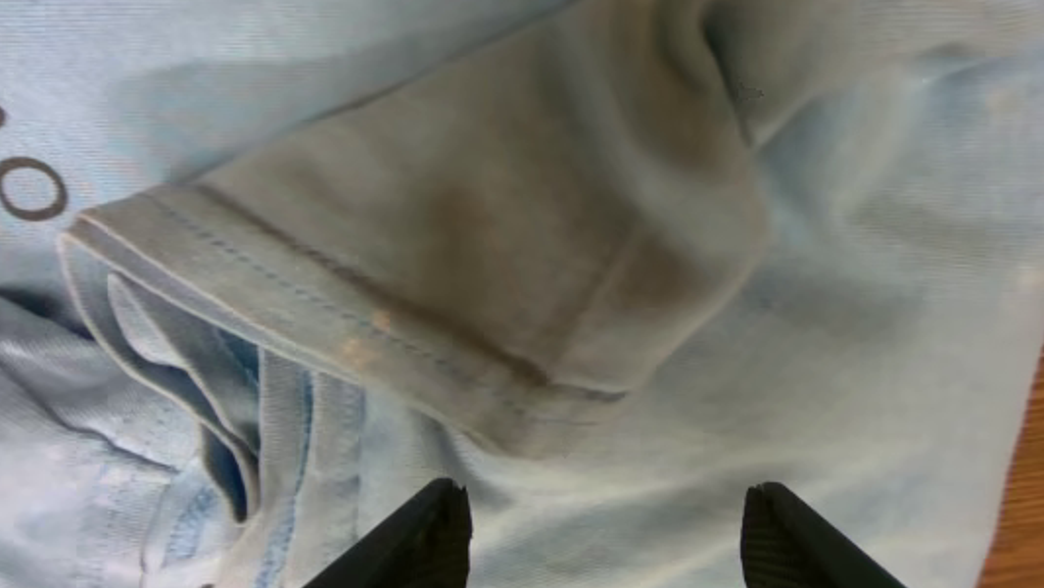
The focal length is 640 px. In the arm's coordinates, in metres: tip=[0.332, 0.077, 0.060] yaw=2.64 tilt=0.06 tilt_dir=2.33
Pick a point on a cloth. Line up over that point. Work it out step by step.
Cloth: at (633, 273)
Spot straight below the gripper: (590, 319)
Error right in the image ≈ 0.010 m
Error up in the image ≈ 0.010 m
Image right, in the arm's axes = (cos(yaw), sin(yaw)) = (cos(2.64), sin(2.64)) = (-0.877, 0.481)
Image up, in the arm's axes = (-sin(yaw), cos(yaw)) = (-0.481, -0.877)
Move = error right × image right + error up × image up = 0.010 × (-0.877, 0.481) + 0.010 × (-0.481, -0.877) = (-0.014, -0.004) m
Goal = tip + move = (0.332, 0.077) + (-0.014, -0.004) = (0.318, 0.073) m
Length of the move = √((-0.014)² + (-0.004)²) = 0.015 m
Lined up before the move (within 0.02 m)? 0.015 < 0.02, so yes
